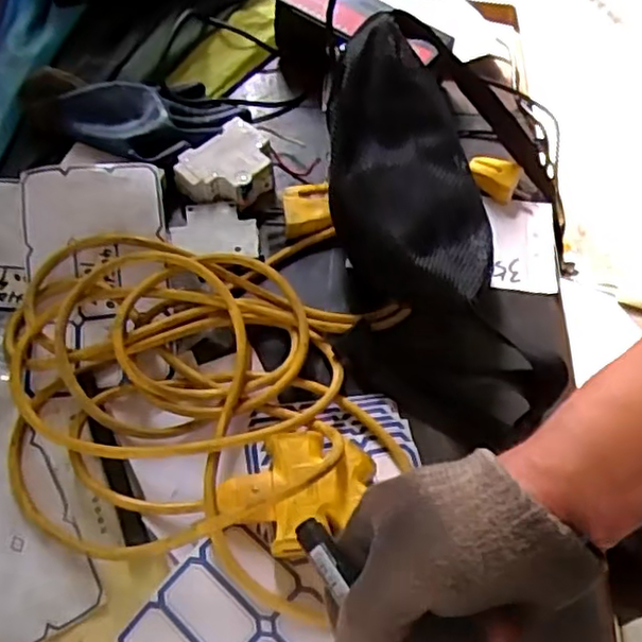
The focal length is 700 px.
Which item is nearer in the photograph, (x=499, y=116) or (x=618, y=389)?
(x=618, y=389)

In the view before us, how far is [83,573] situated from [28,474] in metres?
0.086

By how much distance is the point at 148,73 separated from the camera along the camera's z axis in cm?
70.4

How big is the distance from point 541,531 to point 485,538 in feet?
0.081

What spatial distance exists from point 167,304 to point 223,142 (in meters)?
0.172

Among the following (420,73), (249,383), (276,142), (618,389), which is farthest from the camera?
(276,142)

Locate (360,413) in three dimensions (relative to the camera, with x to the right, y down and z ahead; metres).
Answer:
(0.030, 0.071, 0.535)

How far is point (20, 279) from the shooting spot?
58.9cm

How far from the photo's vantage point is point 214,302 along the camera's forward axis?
1.839ft

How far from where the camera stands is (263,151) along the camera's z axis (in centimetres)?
65.0

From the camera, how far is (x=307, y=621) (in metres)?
0.451

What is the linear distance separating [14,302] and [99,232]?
9.2 centimetres

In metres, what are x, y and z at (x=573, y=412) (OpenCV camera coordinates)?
(0.117, 0.042, 0.322)

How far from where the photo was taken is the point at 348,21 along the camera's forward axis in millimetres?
710

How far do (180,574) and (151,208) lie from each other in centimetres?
31.0

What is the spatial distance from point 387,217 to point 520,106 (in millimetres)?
286

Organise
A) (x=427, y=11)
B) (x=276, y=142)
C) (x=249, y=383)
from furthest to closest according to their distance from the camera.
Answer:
(x=427, y=11), (x=276, y=142), (x=249, y=383)

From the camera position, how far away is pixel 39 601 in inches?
18.39

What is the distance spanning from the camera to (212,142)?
0.648m

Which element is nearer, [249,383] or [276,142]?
[249,383]

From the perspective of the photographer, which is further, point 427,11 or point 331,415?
point 427,11

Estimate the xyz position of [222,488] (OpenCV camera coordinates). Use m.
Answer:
(-0.068, 0.116, 0.481)

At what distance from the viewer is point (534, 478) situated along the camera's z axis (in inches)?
12.11
